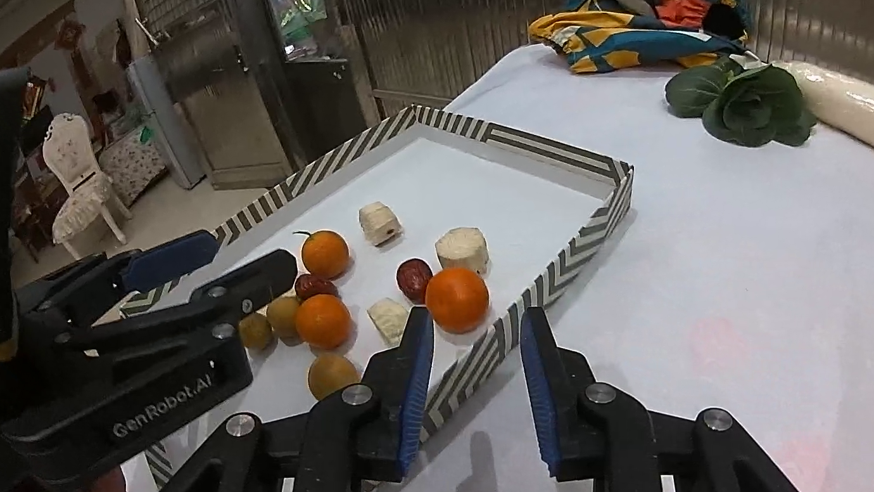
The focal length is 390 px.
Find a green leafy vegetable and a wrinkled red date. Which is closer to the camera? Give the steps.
Green leafy vegetable: pixel (746, 107), depth ≈ 30.7 cm
Wrinkled red date: pixel (411, 273), depth ≈ 22.2 cm
Comparison: 22.2 < 30.7
Closer: wrinkled red date
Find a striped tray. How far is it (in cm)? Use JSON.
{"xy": [479, 362], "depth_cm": 16.5}
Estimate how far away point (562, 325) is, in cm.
20.1
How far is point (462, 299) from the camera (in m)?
0.187
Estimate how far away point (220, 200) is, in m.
2.060
